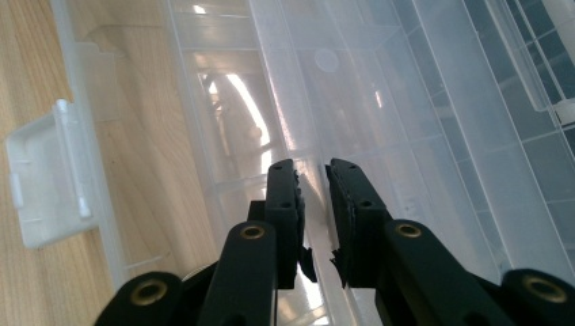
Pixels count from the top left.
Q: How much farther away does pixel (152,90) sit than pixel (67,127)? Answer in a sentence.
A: Pixel (152,90) sits deeper in the scene than pixel (67,127), by 12.4 centimetres.
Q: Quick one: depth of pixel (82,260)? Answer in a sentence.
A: Pixel (82,260) lies at roughly 21.3 centimetres from the camera.
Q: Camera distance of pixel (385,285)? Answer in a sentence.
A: The distance from the camera to pixel (385,285) is 6.6 centimetres.
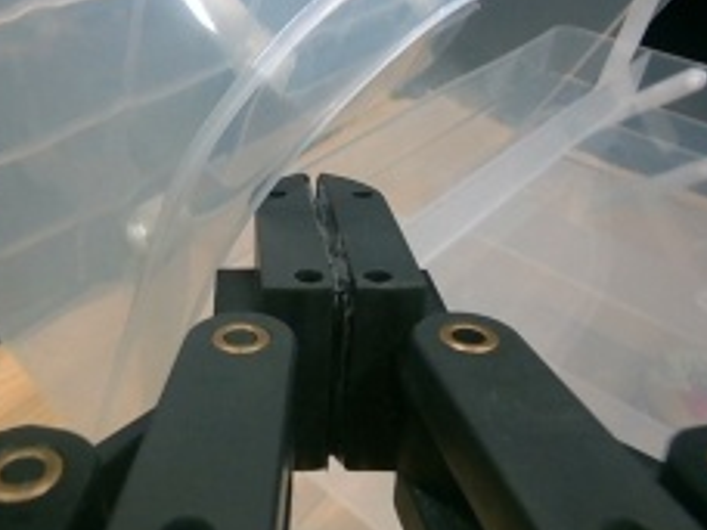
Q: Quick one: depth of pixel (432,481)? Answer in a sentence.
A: Pixel (432,481) lies at roughly 8.1 centimetres from the camera.
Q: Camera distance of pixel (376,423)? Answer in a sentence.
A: The distance from the camera to pixel (376,423) is 9.2 centimetres.
